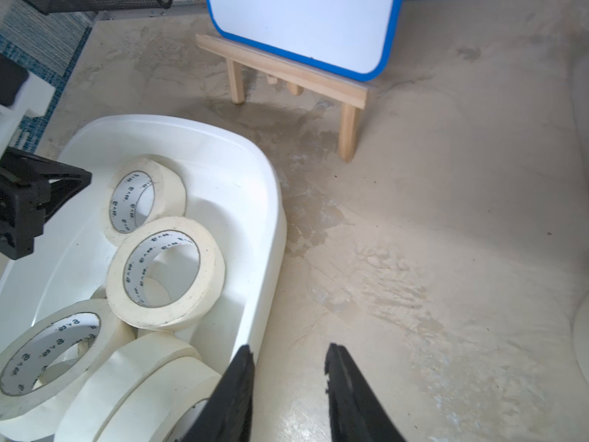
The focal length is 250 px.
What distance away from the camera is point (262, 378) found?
266 millimetres

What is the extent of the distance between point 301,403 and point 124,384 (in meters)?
0.16

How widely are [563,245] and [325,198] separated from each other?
207mm

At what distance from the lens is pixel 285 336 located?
0.879ft

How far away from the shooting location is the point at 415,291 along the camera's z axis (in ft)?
0.78

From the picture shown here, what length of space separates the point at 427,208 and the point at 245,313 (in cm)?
19.5

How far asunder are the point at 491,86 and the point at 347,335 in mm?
275

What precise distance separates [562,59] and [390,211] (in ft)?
0.68

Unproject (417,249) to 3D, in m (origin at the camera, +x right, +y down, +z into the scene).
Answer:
(0.120, 0.025, 0.245)

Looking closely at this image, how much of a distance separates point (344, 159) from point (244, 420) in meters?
0.25

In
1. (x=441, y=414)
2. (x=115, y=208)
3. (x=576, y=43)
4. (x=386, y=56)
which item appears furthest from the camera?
(x=115, y=208)

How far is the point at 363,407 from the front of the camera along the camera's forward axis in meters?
0.07

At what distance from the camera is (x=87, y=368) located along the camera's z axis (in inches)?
8.61

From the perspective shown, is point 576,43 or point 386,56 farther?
point 576,43

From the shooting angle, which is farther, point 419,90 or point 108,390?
point 419,90

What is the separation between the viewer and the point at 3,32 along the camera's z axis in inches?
18.98

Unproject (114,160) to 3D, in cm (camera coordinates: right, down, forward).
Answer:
(-26.2, -8.3, 36.0)

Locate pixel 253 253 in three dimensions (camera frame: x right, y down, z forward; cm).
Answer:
(-5.0, 3.6, 30.0)

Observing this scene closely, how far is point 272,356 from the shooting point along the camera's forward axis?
26.8 centimetres

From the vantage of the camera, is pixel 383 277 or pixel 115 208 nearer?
pixel 383 277

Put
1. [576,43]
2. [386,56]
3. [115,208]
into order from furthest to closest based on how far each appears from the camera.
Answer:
[115,208] > [576,43] > [386,56]

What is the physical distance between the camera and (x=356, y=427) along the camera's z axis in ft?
0.21

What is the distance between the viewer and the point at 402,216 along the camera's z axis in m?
0.26
